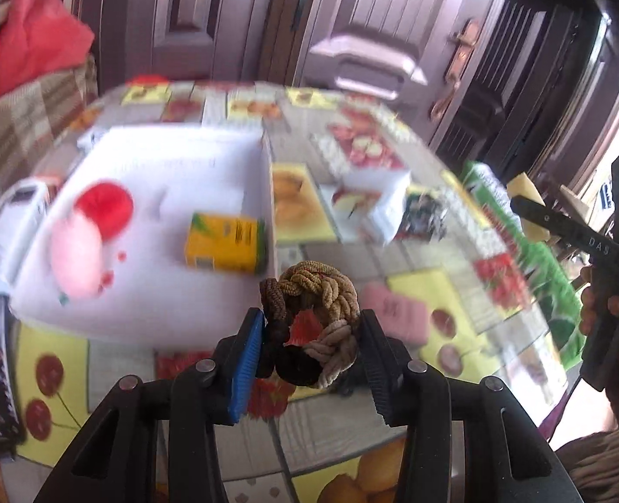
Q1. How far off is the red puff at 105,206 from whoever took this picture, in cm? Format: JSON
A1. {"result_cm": 20.3}

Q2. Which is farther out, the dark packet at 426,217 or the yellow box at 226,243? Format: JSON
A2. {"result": "dark packet"}

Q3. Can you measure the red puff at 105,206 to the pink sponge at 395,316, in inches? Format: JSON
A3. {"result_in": 11.8}

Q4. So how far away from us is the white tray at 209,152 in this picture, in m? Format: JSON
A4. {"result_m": 0.360}

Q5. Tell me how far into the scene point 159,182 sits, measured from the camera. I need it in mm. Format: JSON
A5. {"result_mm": 298}

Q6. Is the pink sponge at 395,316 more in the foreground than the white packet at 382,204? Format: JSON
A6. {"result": true}

